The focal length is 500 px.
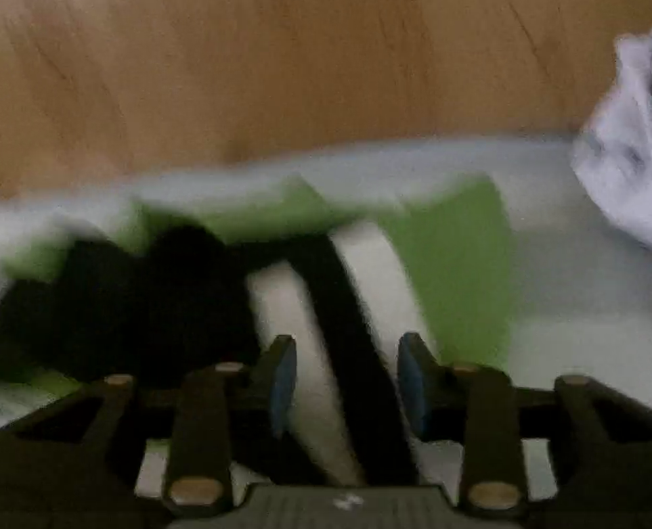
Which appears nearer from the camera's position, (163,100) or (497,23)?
(497,23)

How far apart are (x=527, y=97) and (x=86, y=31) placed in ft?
1.02

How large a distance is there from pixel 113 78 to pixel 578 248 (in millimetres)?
321

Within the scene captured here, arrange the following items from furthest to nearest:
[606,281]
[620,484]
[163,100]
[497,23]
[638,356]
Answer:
[163,100], [497,23], [606,281], [638,356], [620,484]

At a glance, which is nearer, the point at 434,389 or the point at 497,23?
the point at 434,389

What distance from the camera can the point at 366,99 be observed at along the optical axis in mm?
310

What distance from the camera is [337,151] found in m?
0.33

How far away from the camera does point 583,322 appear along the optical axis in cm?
14.5

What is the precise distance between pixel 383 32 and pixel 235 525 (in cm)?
29.2

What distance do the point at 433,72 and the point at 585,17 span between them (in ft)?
0.35

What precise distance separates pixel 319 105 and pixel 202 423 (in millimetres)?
275

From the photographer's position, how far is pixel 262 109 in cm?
32.5

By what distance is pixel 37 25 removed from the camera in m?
0.30

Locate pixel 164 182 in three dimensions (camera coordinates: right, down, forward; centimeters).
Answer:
(-12.4, -6.1, 36.5)

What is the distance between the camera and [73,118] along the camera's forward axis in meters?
0.35

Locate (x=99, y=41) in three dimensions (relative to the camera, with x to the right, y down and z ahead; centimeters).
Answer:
(-16.5, -15.7, 30.8)

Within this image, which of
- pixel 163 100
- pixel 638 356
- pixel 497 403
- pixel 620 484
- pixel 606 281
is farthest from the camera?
pixel 163 100

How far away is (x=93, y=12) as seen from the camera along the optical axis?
0.971ft

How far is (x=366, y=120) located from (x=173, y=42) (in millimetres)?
142

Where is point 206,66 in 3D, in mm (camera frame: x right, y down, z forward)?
(-82, -132, 312)

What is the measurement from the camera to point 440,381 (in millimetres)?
97

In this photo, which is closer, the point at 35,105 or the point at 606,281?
the point at 606,281

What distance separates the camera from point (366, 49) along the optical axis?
11.45 inches
